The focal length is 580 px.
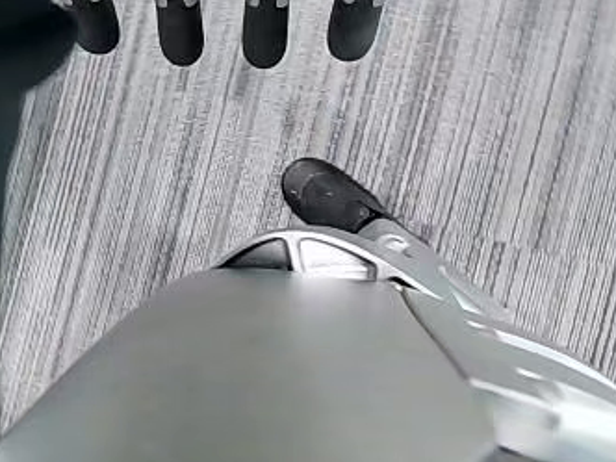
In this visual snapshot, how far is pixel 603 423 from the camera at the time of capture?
0.411ft

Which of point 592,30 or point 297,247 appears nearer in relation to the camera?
point 297,247

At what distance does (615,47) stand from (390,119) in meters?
0.22

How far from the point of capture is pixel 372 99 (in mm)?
622

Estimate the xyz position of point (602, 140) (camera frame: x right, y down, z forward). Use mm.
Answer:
(278, -88, 608)

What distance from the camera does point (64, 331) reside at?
25.18 inches

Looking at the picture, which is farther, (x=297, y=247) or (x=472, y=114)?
(x=472, y=114)

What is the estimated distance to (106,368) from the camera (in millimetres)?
90

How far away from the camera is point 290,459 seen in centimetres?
8.4

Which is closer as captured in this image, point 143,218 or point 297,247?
point 297,247

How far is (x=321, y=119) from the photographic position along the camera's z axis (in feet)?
2.05

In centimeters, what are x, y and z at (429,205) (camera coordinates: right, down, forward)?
(12.0, -2.7, 61.6)

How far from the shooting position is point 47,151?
2.116 ft

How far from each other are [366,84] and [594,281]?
29.0 cm

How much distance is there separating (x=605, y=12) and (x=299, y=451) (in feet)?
2.11

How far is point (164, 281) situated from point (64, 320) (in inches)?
5.02

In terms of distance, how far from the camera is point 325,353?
0.11 meters

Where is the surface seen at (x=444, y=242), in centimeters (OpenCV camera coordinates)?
(13.4, 1.1, 61.4)

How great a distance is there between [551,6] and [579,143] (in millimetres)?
138

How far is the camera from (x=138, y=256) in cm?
63.4

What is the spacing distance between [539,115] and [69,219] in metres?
0.51
